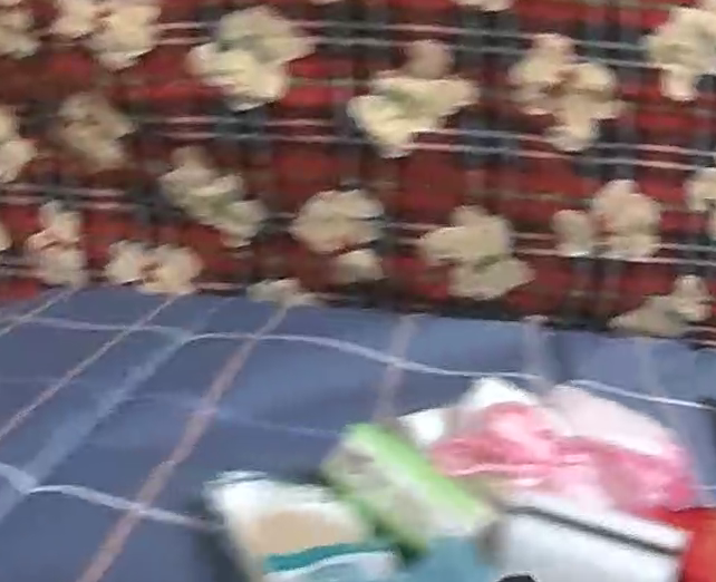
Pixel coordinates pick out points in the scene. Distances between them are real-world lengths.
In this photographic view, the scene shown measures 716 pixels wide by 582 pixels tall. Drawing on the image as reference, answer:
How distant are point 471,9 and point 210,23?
0.566ft

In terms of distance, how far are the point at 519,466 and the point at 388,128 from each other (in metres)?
0.266

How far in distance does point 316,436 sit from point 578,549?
0.178 m

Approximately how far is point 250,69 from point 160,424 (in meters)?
0.247

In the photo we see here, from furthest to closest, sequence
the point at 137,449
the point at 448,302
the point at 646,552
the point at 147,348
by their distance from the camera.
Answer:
the point at 448,302
the point at 147,348
the point at 137,449
the point at 646,552

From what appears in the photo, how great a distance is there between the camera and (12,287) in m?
0.550

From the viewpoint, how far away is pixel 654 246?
466mm

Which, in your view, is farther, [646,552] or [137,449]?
[137,449]

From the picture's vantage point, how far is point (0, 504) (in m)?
0.250

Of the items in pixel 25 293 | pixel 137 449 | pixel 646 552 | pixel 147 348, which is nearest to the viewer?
pixel 646 552

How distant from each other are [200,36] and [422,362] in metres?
0.262

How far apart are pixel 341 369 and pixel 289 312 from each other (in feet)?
0.325

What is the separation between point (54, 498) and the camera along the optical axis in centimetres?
26.1

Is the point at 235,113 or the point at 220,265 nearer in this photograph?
the point at 235,113

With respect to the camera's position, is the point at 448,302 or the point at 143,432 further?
the point at 448,302

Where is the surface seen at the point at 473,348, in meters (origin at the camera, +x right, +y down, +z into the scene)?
(0.078, 0.037, 0.453)

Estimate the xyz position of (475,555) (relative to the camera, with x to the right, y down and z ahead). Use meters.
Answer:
(0.037, 0.075, 0.186)

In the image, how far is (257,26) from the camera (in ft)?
1.414

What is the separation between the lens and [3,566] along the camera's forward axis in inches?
8.49

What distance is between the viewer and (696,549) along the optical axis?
8.54 inches

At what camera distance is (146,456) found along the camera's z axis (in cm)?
30.2

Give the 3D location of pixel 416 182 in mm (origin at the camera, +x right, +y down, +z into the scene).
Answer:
(42, -74, 464)

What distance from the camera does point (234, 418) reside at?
34.4 cm
